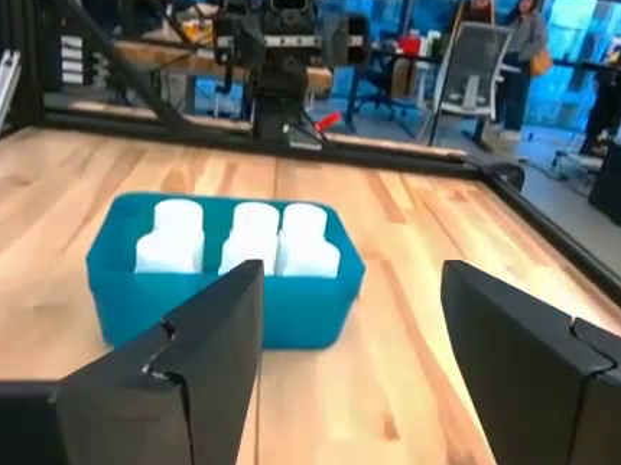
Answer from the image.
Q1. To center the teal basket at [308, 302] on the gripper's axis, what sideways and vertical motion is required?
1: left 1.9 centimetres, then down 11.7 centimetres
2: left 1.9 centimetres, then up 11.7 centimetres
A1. 1

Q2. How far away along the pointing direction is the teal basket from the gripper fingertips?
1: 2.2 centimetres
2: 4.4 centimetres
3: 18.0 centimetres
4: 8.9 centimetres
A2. 3

